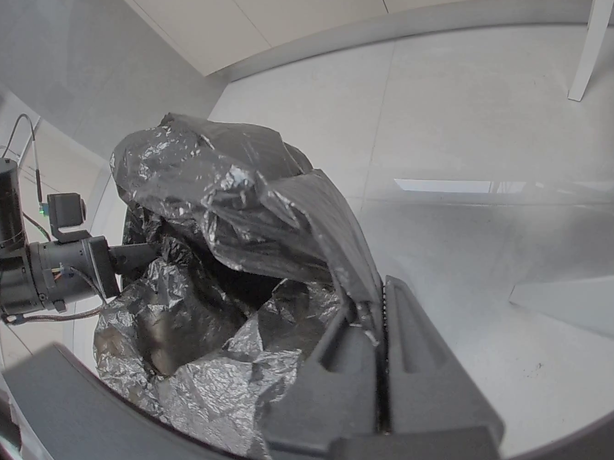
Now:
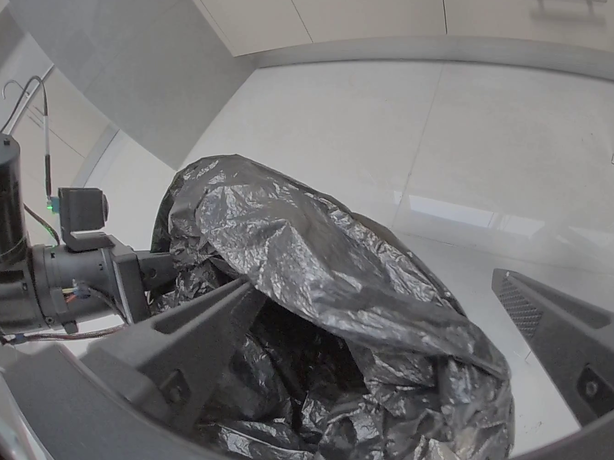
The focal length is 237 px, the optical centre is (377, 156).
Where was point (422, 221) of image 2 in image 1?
[390, 186]
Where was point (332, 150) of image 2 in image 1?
[303, 141]
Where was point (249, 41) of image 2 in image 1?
[215, 59]
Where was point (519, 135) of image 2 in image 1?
[471, 91]
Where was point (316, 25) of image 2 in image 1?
[270, 31]
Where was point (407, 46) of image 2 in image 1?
[358, 32]
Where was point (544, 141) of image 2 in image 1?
[496, 92]
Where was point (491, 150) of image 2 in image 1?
[446, 110]
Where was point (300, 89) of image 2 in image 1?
[269, 93]
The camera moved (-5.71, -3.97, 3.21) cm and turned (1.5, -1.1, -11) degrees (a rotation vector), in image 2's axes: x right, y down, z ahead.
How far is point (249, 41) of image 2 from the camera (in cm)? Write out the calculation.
In image 1: (215, 59)
Lens distortion: too large to triangulate
Depth by eye: about 70.2 cm
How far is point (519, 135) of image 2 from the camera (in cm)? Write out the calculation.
In image 1: (471, 91)
Lens distortion: too large to triangulate
Depth by eye: about 42.5 cm
